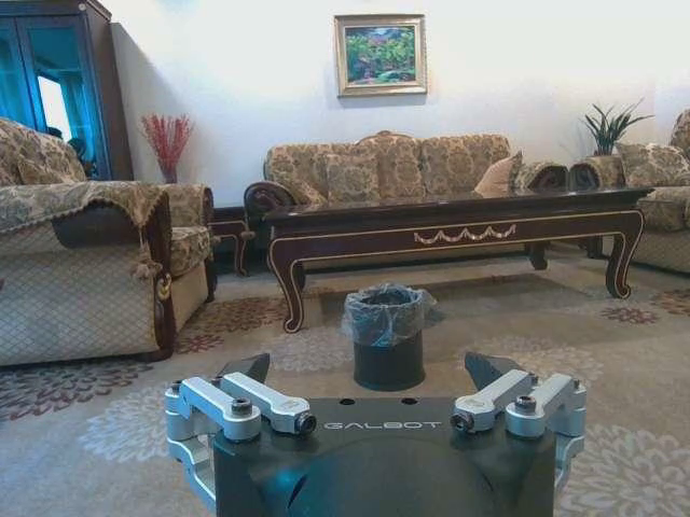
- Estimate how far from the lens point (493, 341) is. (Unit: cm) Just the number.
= 156.7
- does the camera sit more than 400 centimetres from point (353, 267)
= No
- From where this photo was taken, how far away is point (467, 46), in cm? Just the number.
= 370.5
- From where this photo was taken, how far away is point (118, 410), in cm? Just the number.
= 124.3
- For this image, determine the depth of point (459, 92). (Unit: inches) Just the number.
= 148.2
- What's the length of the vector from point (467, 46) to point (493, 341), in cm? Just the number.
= 311.1
